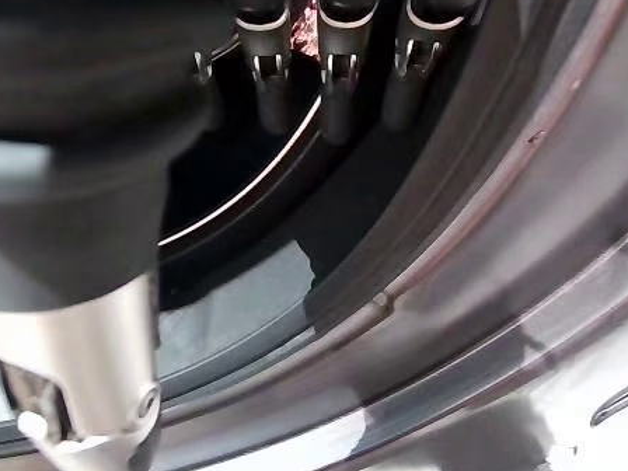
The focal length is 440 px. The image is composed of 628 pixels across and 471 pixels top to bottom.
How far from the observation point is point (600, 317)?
6.08 inches

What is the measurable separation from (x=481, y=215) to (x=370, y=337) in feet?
0.199

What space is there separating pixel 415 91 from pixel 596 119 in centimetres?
4.2

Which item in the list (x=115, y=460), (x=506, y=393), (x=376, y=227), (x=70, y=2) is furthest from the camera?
(x=506, y=393)

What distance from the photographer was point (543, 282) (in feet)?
0.498

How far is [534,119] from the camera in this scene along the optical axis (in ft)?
0.341

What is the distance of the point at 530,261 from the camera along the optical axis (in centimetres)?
14.3

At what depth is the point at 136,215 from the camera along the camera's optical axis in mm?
63

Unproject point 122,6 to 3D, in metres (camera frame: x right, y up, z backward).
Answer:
(-0.020, 0.024, -0.045)

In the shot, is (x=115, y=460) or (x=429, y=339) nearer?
(x=115, y=460)

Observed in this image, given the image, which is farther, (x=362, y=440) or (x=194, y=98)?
(x=362, y=440)

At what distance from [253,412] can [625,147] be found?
0.503 feet

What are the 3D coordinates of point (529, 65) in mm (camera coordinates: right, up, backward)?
(45, 36, -96)

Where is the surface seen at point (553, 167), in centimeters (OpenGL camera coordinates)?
(6.1, 1.7, -11.7)

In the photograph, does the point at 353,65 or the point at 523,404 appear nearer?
the point at 353,65

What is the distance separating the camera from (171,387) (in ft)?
0.546

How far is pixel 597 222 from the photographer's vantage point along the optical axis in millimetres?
135

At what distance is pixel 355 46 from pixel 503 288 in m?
0.091

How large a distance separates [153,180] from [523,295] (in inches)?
5.35

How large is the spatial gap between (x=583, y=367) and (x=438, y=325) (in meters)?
0.066

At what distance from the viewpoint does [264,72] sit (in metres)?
0.141

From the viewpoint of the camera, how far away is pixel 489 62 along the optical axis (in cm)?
9.8

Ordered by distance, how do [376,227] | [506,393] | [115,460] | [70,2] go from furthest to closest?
1. [506,393]
2. [376,227]
3. [115,460]
4. [70,2]
